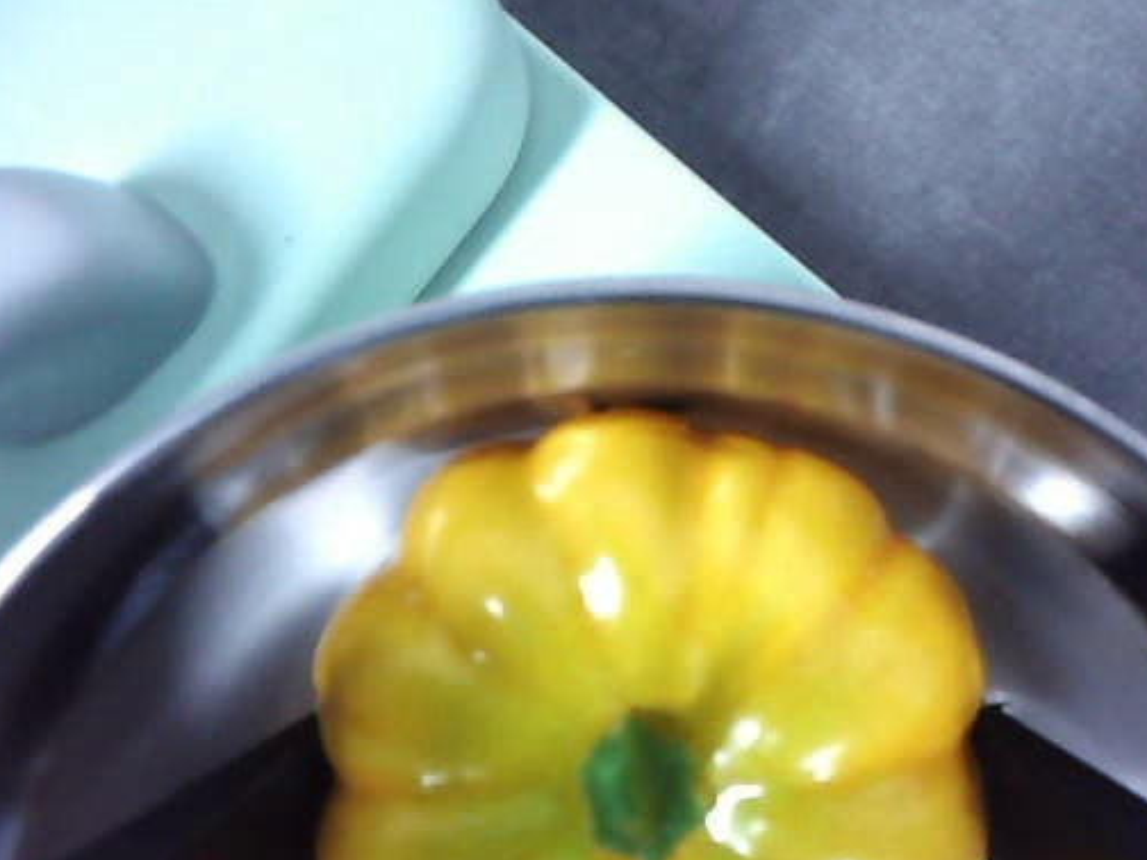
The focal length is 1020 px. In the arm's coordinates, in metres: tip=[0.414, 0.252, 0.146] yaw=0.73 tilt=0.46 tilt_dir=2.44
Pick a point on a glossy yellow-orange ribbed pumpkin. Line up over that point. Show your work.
Glossy yellow-orange ribbed pumpkin: at (654, 833)
Spot straight below the gripper: (656, 745)
Gap right in the image: about 0.002 m
Gap up in the image: about -0.003 m
Image right, in the arm's axes = (cos(yaw), sin(yaw)) = (cos(0.73), sin(0.73)) = (0.745, 0.667)
Image up, in the arm's axes = (-sin(yaw), cos(yaw)) = (-0.667, 0.745)
Move = gap right * image right + gap up * image up = 0.002 * (0.745, 0.667) + (-0.003) * (-0.667, 0.745) = (0.003, -0.001) m
Goal = tip + move = (0.414, 0.252) + (0.003, -0.001) = (0.417, 0.251) m
Distance to move = sqrt(0.003^2 + (-0.001)^2) = 0.003 m
Lined up to begin with (within 0.02 m)? 0.003 < 0.02, so yes
